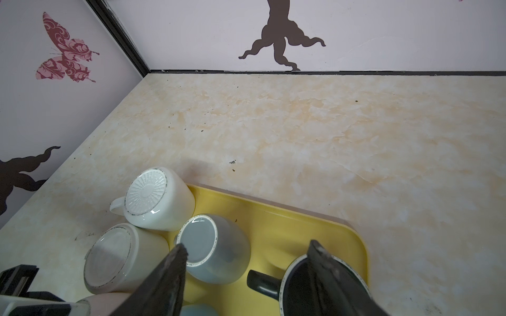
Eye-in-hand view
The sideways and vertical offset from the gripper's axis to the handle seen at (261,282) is one centimetre right and eleven centimetres down.
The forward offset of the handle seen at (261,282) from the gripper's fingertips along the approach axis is five centimetres.
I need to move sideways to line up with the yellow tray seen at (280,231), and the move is five centimetres right.
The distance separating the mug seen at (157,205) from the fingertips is twenty-one centimetres.
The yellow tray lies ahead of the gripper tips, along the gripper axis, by fourteen centimetres.
